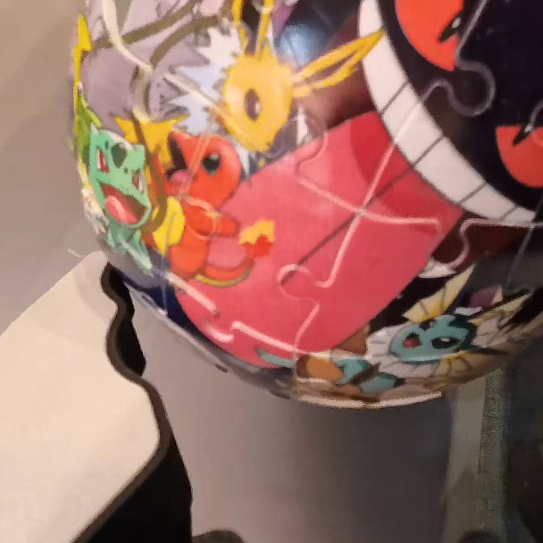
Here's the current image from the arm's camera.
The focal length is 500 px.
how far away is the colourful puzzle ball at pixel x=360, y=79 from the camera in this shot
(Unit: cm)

~6.1cm

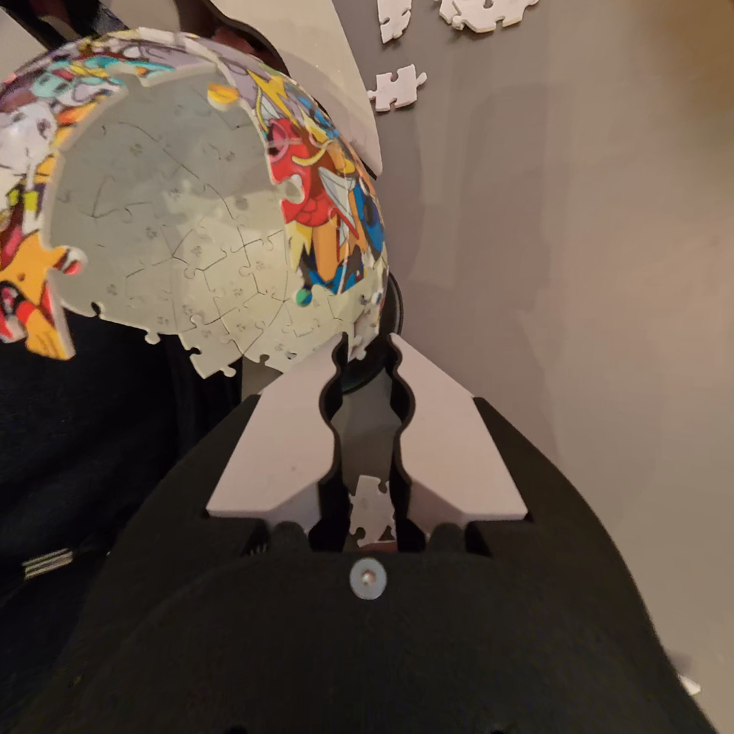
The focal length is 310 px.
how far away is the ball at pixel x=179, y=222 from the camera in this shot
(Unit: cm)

~10.8cm

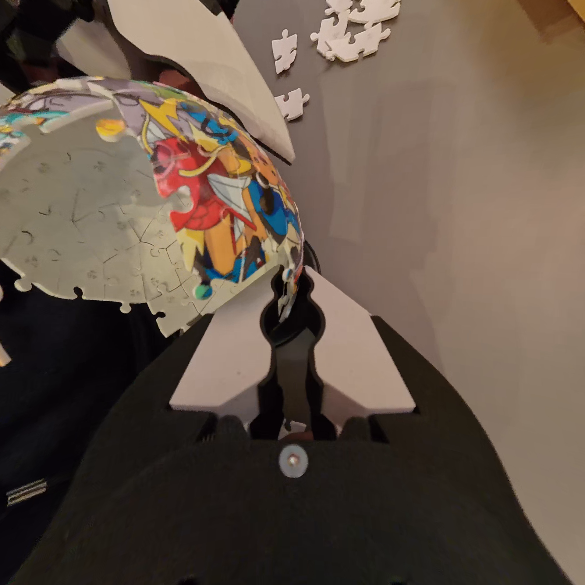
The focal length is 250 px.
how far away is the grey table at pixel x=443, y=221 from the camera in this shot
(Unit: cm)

~13.5cm

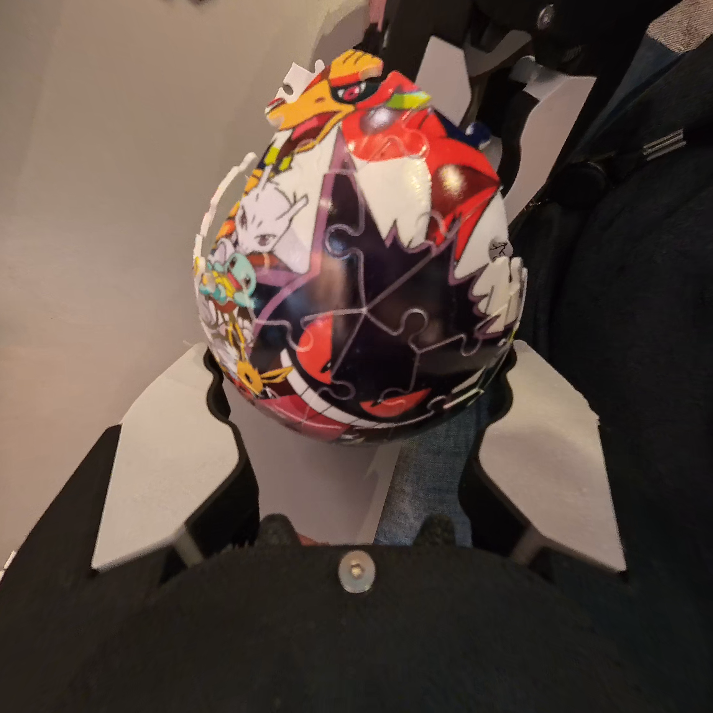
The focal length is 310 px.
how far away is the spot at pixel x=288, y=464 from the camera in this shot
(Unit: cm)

~21.0cm

